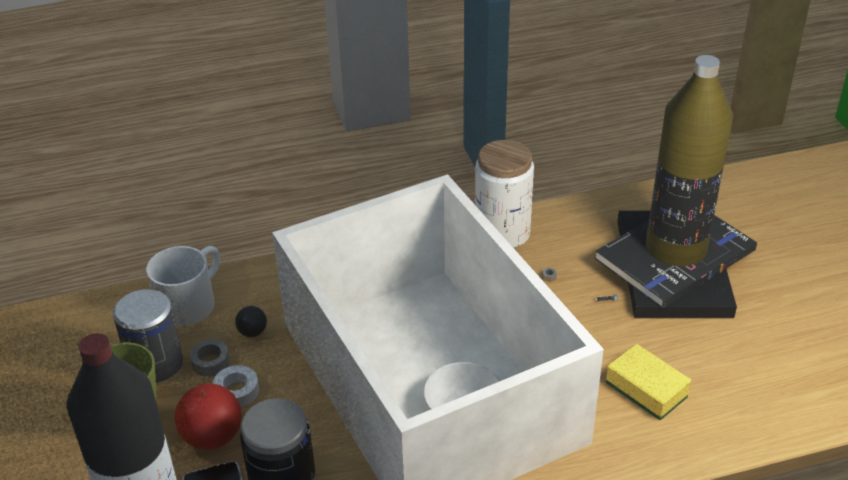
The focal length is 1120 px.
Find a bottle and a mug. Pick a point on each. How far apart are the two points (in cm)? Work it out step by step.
Bottle: pixel (689, 168), depth ≈ 148.2 cm
Mug: pixel (181, 269), depth ≈ 161.1 cm
Gap across the image ≈ 71.4 cm
Depth gap = 161.1 - 148.2 = 12.9 cm
Total distance = sqrt(gap across the image^2 + depth gap^2) = sqrt(71.4^2 + 12.9^2) = 72.6 cm
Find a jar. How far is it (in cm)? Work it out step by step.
Location: (506, 188)
Opposite edges: (475, 191), (531, 195)
Apparent span = sqrt((531 - 475)^2 + (195 - 191)^2) = 56 px
True span ≈ 8.1 cm
Distance from the camera = focal length * true span / apparent span = 1120 * 8.1 / 56 = 162.0 cm
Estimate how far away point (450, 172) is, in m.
3.142
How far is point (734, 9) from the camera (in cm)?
380.9
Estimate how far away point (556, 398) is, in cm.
130.5
